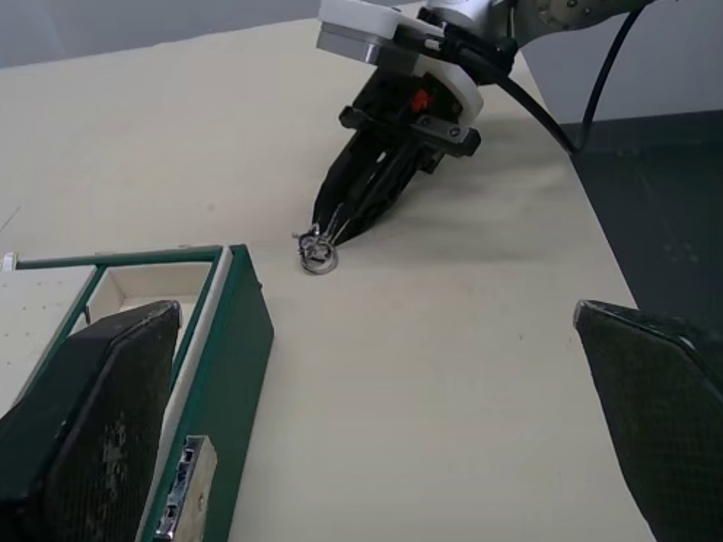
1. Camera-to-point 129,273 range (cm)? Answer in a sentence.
Point 129,273 sits 25.0 centimetres from the camera.
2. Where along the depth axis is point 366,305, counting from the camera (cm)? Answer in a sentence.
The z-distance from the camera to point 366,305 is 29.0 centimetres.
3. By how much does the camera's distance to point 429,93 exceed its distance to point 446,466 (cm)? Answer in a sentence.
Along the optical axis, point 429,93 is offset behind point 446,466 by 9.1 centimetres.
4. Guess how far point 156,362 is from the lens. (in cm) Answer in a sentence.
In camera coordinates, point 156,362 has a depth of 8.6 centimetres.
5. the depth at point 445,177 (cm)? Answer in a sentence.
Point 445,177 lies at roughly 36.5 centimetres from the camera.
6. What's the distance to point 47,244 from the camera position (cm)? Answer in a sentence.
From the lens, point 47,244 is about 37.1 centimetres away.
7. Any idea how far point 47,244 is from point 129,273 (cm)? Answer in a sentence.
The Euclidean distance from point 47,244 to point 129,273 measures 16.2 centimetres.
